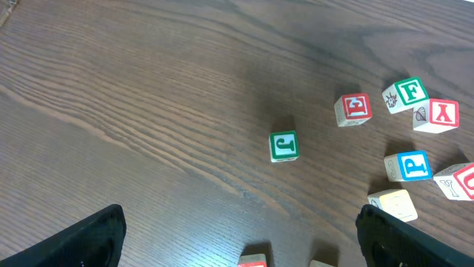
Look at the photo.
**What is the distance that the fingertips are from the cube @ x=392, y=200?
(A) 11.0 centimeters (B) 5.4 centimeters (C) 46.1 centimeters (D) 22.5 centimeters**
D

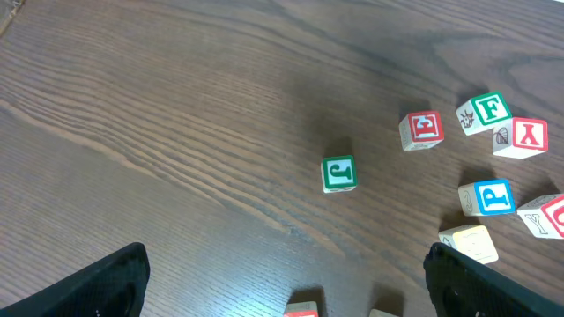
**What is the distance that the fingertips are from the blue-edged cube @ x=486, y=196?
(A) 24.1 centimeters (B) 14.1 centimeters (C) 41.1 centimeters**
A

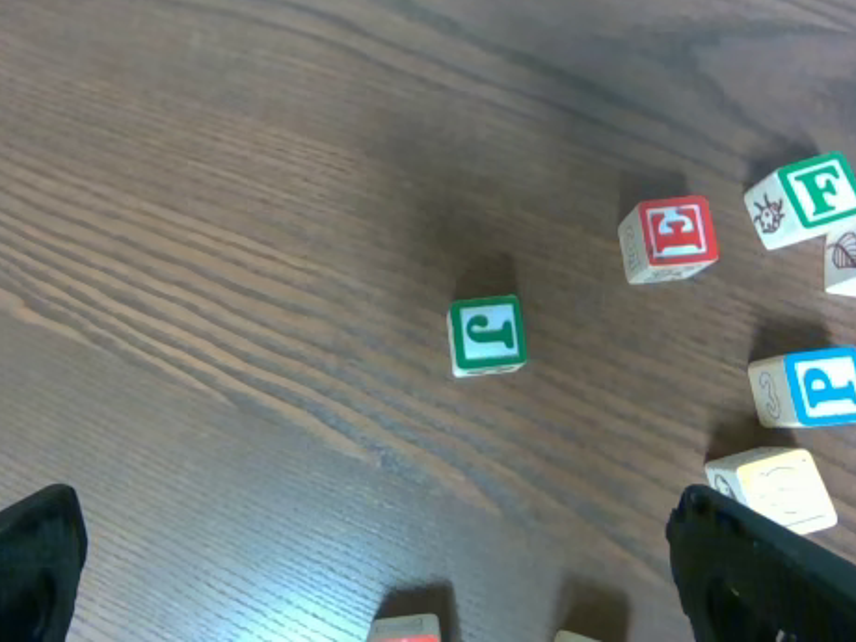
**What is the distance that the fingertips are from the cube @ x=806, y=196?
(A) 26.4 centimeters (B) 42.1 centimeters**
A

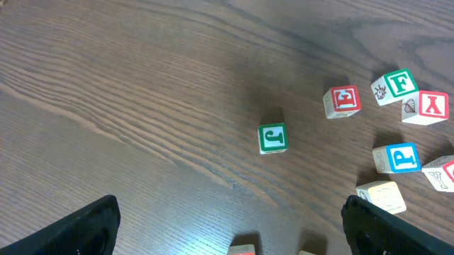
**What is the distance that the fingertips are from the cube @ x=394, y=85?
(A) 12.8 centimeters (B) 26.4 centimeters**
B

